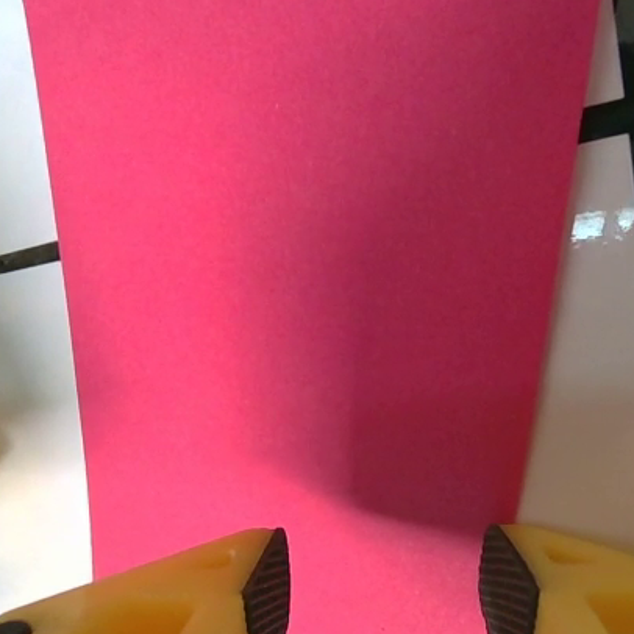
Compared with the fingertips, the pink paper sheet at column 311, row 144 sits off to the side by 12 mm to the left.
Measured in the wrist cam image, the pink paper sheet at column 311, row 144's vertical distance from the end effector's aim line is 56 mm up.
